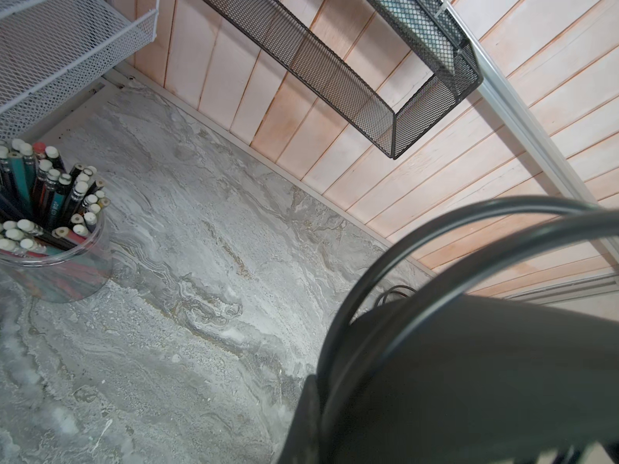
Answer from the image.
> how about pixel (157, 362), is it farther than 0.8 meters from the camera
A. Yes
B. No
B
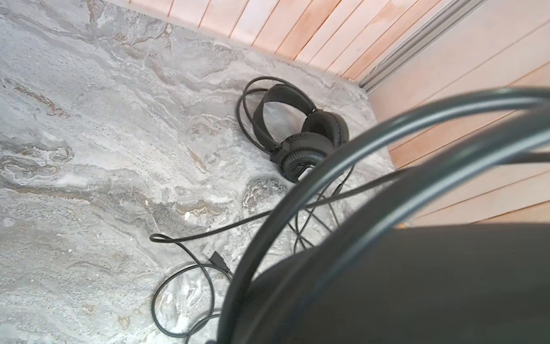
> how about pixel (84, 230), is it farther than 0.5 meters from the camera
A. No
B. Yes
A
